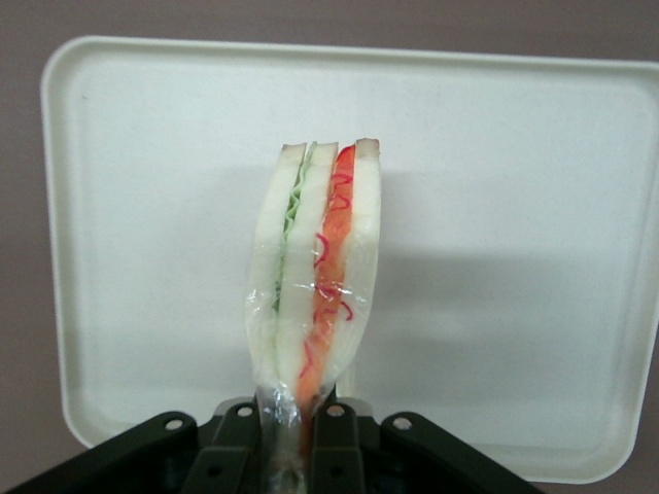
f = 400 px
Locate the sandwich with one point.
(x=314, y=279)

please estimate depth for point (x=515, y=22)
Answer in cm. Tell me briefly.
Point (x=515, y=22) has a depth from the camera of 23.2 cm.

